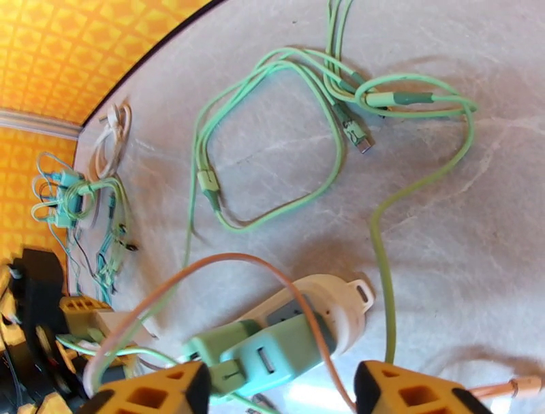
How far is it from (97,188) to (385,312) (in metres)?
0.43

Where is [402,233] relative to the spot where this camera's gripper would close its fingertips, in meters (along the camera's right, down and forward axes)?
(0.066, -0.043, 0.066)

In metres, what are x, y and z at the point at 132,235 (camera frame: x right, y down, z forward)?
(-0.191, 0.017, 0.328)

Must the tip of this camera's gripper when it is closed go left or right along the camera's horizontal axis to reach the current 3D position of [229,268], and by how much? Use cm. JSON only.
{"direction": "left", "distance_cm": 4.5}

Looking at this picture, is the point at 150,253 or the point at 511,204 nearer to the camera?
the point at 511,204

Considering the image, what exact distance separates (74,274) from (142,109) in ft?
1.36

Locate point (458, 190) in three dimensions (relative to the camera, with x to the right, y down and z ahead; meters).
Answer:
(0.098, -0.018, 0.138)

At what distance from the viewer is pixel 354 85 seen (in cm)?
17.6

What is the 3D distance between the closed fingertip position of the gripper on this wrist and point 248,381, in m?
0.04

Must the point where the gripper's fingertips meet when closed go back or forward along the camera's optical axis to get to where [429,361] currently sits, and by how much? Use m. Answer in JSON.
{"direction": "forward", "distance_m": 0.047}

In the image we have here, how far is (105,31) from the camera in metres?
0.31

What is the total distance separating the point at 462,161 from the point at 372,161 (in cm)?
5.7

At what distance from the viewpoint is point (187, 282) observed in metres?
0.26

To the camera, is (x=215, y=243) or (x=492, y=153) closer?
(x=492, y=153)

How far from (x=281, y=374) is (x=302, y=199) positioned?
11.5 cm

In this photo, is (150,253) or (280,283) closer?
(280,283)

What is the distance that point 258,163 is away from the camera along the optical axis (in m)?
0.22

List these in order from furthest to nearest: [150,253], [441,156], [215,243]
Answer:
[150,253]
[215,243]
[441,156]

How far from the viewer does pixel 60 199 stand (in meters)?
0.36

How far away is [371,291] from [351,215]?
4.8 cm

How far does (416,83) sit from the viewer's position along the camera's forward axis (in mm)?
152

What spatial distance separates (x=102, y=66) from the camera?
401 mm

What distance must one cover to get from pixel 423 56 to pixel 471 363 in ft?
0.64

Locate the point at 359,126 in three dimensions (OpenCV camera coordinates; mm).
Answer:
(48, -60, 168)

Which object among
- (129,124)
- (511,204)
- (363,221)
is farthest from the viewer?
(129,124)

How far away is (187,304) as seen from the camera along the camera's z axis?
256mm

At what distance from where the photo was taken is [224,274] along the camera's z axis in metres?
0.23
